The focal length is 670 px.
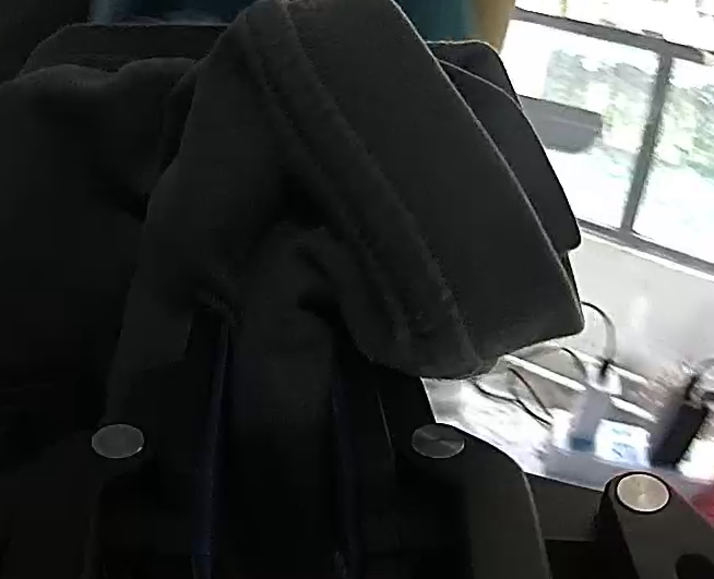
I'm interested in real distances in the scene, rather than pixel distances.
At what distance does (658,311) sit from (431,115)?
1924 millimetres

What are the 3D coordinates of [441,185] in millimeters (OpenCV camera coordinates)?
(12, -14, 92)

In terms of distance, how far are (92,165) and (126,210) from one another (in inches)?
0.44

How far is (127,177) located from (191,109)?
0.080 feet

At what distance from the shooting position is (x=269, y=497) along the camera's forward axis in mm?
102

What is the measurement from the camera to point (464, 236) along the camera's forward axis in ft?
0.305

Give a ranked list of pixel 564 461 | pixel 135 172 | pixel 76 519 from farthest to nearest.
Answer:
1. pixel 564 461
2. pixel 135 172
3. pixel 76 519

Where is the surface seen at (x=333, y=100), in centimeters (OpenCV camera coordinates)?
(-0.3, -2.6, 9.2)

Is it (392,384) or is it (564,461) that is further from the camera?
(564,461)

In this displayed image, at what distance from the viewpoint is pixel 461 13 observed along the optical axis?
53.9cm

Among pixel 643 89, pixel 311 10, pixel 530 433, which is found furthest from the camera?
pixel 643 89

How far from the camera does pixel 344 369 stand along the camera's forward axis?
98mm

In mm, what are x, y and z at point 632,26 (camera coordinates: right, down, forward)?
(856, -741, 1804)

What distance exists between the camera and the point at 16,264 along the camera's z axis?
12.6 centimetres

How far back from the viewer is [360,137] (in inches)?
3.60

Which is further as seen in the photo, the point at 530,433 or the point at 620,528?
the point at 530,433

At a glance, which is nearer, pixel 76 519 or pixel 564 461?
pixel 76 519

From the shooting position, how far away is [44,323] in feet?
0.424

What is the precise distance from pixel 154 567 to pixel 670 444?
0.567m

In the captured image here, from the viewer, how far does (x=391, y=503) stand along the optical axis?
8.1 cm

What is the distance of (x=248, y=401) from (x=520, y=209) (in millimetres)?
48

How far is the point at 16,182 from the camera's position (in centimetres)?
12.5

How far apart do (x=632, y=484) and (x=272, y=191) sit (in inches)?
2.58
